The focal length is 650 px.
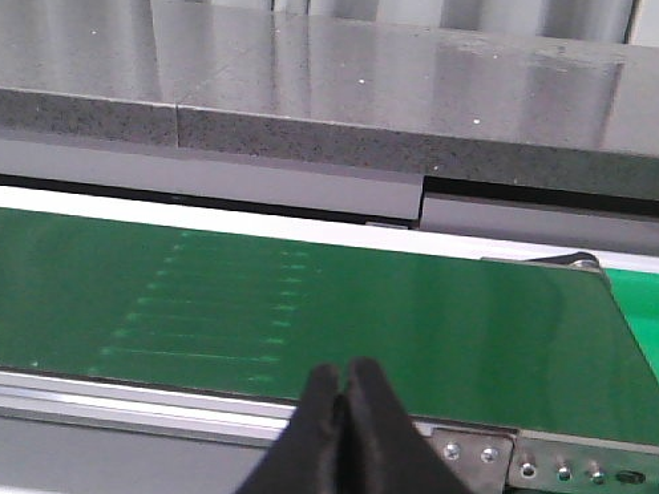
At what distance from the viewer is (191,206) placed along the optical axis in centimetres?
64.3

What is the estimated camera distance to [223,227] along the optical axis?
591 mm

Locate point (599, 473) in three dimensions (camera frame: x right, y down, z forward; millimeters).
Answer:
(113, 95, 273)

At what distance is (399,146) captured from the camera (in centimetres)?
57.7

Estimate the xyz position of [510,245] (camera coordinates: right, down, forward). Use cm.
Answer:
(16.8, -0.2, 59.8)

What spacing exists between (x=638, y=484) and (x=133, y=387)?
0.22 m

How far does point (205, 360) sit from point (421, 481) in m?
0.25

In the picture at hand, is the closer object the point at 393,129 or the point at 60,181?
the point at 393,129

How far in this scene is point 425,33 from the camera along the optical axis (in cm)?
99.7

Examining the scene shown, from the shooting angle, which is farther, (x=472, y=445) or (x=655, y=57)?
(x=655, y=57)

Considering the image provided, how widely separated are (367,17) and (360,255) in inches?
30.98

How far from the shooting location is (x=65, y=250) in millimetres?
401

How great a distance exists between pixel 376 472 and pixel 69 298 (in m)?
0.31

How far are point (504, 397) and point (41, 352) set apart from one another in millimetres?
215

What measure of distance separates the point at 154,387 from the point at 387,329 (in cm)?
11.8

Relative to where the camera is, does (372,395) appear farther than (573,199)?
No

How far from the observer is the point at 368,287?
1.233 ft

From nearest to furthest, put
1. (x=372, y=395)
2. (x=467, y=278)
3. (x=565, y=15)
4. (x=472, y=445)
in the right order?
1. (x=372, y=395)
2. (x=472, y=445)
3. (x=467, y=278)
4. (x=565, y=15)

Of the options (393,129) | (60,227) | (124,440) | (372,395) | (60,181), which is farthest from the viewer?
(60,181)

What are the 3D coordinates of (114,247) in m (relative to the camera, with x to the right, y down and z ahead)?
(-0.132, 0.000, 0.407)

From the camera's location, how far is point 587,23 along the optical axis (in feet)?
3.39

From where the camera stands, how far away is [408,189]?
1.969 ft

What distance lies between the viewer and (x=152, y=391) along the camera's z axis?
0.29 metres
